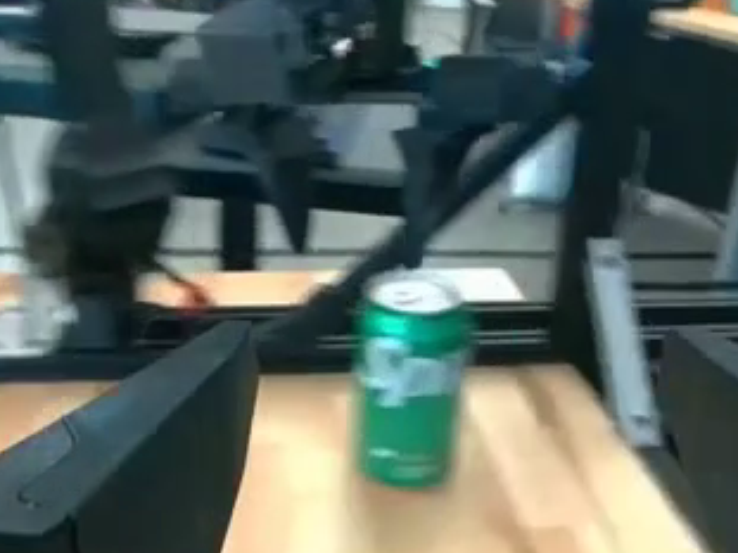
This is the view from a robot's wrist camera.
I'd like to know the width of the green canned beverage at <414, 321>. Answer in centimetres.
6.1 cm
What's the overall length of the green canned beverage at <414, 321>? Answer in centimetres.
12.6 cm
